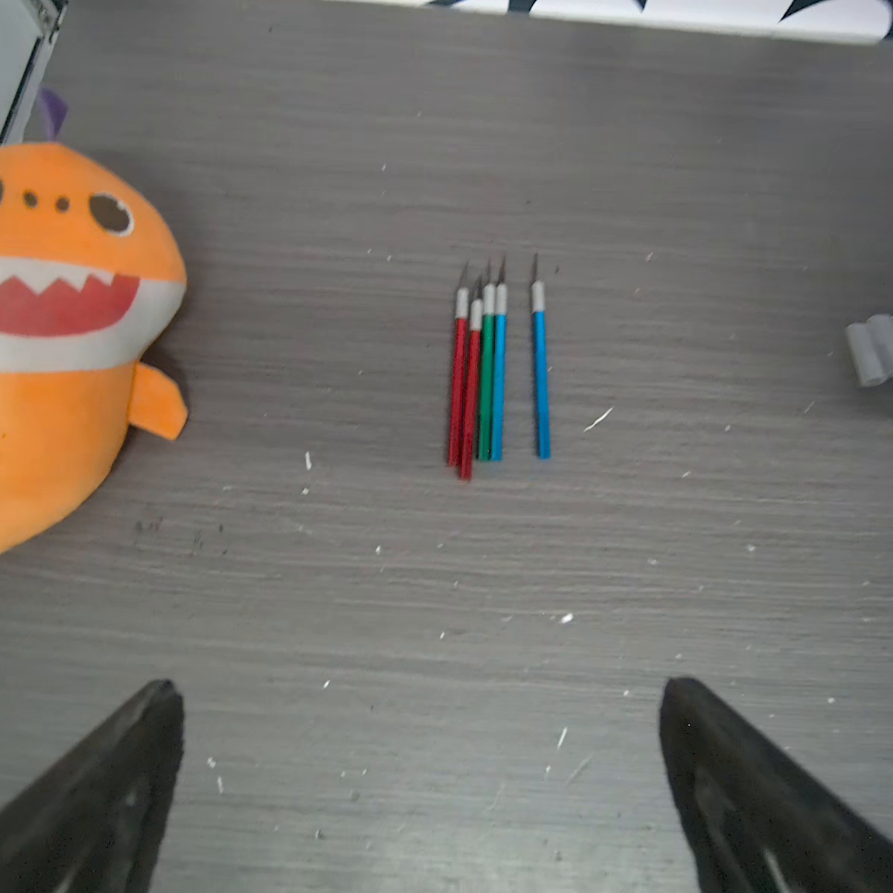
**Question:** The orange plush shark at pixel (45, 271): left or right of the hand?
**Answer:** left

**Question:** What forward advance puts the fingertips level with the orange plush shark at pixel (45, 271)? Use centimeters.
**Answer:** 19.2

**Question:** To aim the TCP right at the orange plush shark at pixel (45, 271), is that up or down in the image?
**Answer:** up

